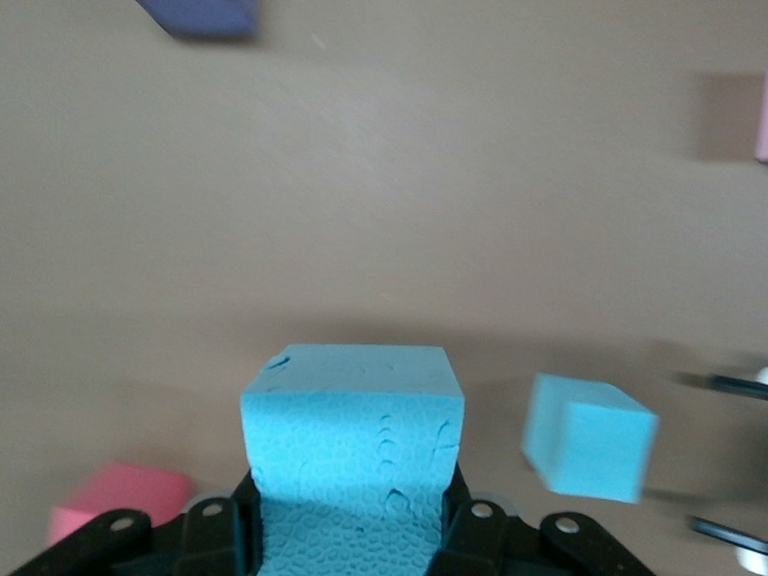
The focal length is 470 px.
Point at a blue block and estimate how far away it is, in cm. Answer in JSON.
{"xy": [231, 18], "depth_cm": 28.4}
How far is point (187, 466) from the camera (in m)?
0.351
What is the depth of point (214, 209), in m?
0.325
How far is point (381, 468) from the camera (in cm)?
13.3
